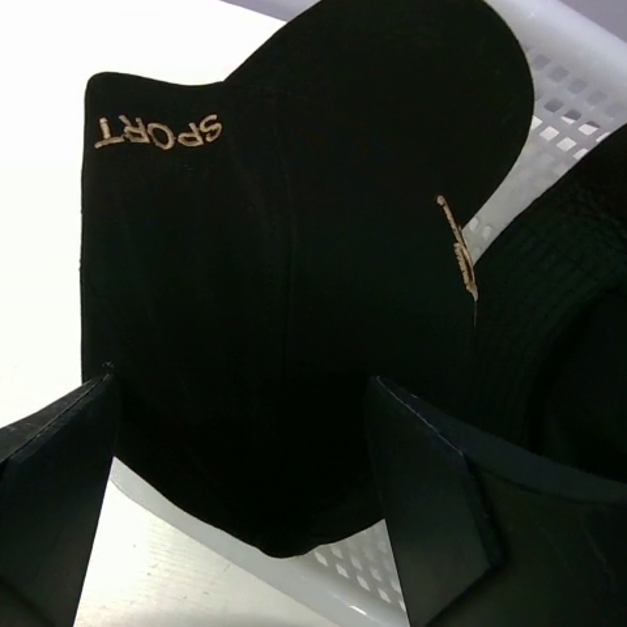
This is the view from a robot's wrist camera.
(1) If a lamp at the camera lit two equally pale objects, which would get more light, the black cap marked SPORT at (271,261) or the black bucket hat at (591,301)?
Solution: the black cap marked SPORT
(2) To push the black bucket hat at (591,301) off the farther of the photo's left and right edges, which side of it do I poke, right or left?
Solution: right
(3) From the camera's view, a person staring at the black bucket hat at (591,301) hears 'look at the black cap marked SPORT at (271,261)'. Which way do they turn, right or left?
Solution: left
